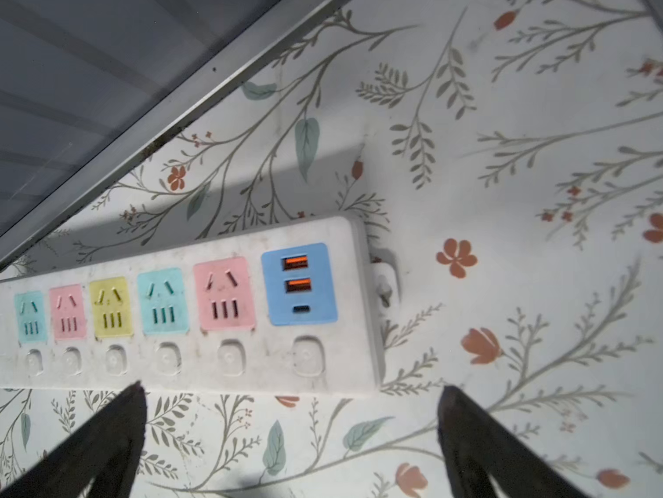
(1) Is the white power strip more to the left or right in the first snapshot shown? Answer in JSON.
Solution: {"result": "left"}
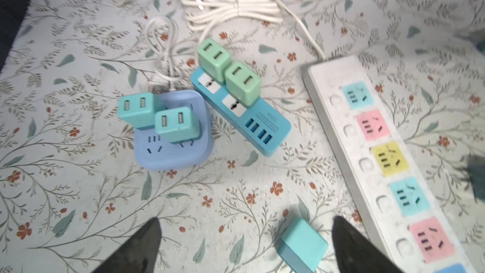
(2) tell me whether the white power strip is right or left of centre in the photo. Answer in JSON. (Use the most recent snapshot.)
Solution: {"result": "right"}
